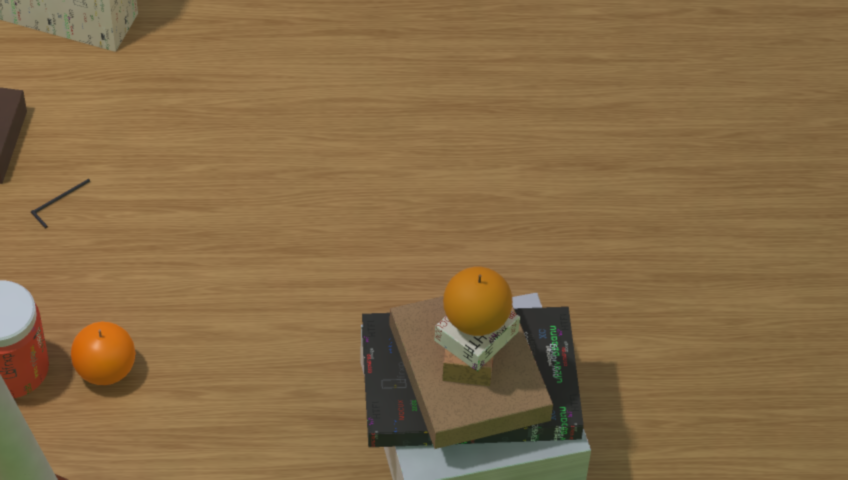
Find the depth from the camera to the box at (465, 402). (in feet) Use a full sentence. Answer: Relative to the camera, the box at (465, 402) sits at a depth of 6.7 ft.
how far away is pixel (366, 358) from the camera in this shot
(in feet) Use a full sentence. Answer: Measured from the camera, pixel (366, 358) is 7.0 ft away.
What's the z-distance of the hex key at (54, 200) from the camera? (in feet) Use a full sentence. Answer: The z-distance from the camera to the hex key at (54, 200) is 7.7 ft.
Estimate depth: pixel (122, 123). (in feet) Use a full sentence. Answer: Pixel (122, 123) is at a depth of 7.9 ft.
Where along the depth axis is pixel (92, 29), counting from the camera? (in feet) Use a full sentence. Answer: As far as I can tell, pixel (92, 29) is 8.1 ft from the camera.
